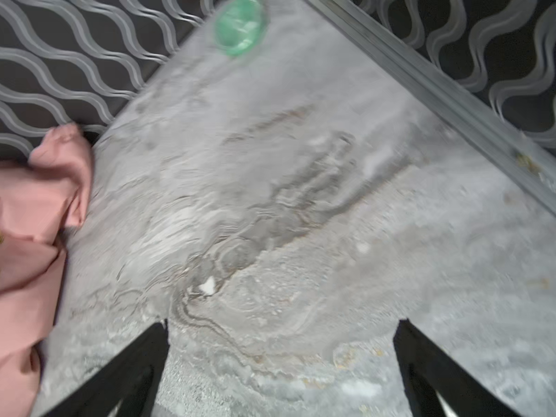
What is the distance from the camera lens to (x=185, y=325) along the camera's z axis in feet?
0.91

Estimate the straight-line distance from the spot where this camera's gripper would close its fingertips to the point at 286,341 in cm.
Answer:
15.9

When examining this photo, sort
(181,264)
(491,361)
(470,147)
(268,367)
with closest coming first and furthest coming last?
(491,361)
(470,147)
(268,367)
(181,264)

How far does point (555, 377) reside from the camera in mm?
167

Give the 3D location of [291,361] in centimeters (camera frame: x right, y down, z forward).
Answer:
(1.4, 14.0, 23.1)

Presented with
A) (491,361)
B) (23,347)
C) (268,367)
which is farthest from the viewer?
(23,347)

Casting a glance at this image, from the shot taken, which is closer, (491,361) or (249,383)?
(491,361)

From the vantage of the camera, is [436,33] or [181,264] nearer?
[436,33]

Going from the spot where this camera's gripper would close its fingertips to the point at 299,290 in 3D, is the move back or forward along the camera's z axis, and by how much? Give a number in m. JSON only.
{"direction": "forward", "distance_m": 0.144}

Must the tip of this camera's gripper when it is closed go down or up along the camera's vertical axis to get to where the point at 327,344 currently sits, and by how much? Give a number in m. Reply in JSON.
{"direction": "down", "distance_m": 0.072}

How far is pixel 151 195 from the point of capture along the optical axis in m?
0.33

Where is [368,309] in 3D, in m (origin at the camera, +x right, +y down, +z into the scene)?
(0.083, 0.087, 0.215)

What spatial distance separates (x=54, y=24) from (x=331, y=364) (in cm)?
50.1

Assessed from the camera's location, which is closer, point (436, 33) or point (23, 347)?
point (436, 33)

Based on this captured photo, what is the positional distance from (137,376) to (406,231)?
216 millimetres

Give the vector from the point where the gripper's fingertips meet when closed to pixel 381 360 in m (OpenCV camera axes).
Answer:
(0.090, 0.076, 0.110)

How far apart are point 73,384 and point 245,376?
0.26 metres

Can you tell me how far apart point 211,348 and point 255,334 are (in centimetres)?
5.6

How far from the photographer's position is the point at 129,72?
38.5 centimetres

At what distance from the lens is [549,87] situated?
0.17 m

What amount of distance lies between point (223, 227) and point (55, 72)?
13.11 inches

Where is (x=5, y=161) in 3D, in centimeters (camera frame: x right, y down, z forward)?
(-44.5, -7.3, 38.5)

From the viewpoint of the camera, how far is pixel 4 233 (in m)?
0.32

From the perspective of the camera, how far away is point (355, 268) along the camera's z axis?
224 millimetres

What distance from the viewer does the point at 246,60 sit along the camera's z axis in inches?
12.36

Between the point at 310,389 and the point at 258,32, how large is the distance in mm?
396

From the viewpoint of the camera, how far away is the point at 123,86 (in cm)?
39.5
